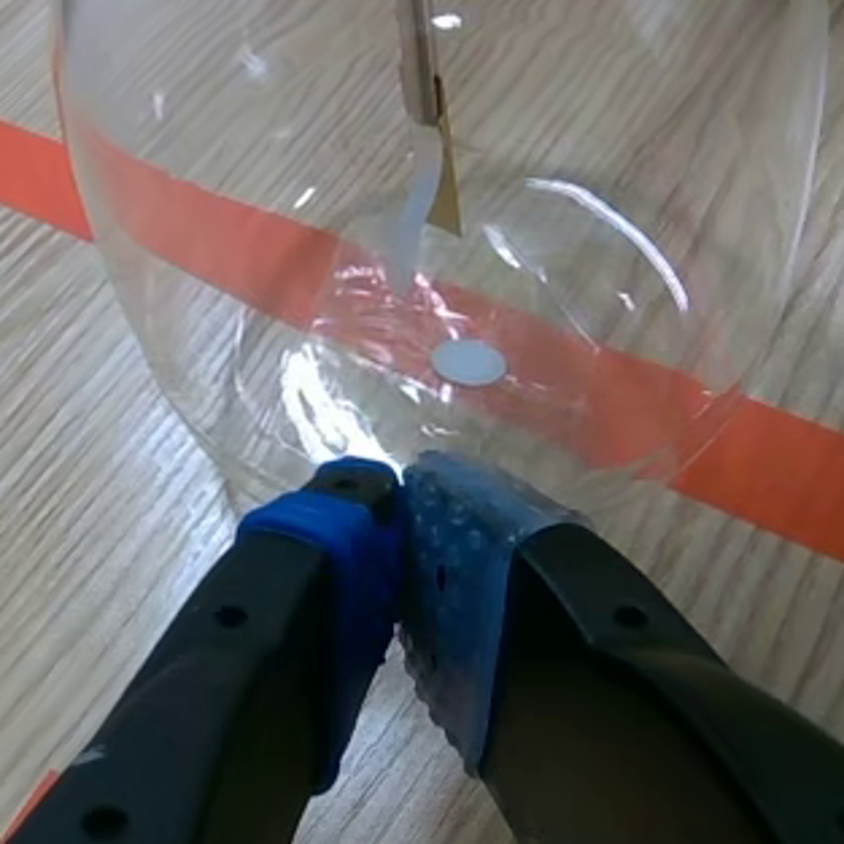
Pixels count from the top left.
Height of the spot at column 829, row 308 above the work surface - 0.0cm
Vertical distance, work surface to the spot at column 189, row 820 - 7.6cm
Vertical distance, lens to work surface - 14.1cm
